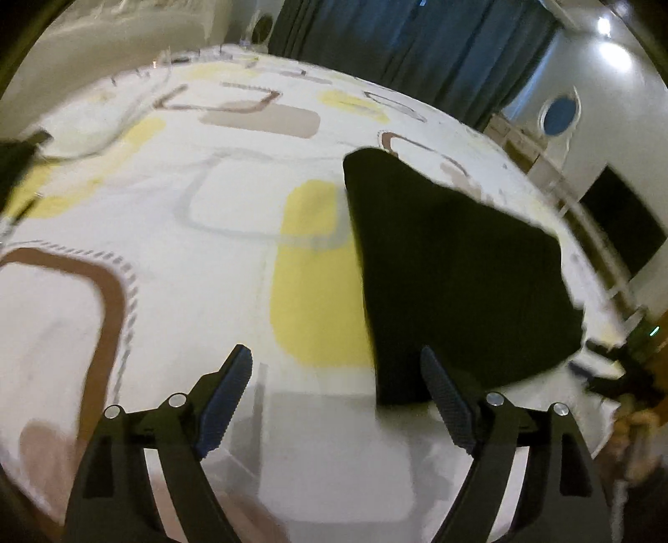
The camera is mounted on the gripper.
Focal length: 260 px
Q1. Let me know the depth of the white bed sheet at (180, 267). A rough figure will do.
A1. Around 0.16 metres.

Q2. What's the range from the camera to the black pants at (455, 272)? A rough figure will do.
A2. I'd say 0.19 metres.

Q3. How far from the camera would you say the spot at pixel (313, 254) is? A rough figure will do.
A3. 0.21 metres.

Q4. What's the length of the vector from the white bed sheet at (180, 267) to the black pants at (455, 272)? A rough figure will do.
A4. ~0.21 metres

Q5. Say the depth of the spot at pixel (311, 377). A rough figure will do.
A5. 0.15 metres.

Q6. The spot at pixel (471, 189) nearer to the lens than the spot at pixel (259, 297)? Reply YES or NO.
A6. NO.

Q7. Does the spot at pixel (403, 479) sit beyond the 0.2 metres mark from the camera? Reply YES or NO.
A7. NO.

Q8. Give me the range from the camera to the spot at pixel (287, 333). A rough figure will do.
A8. 0.16 metres from the camera.

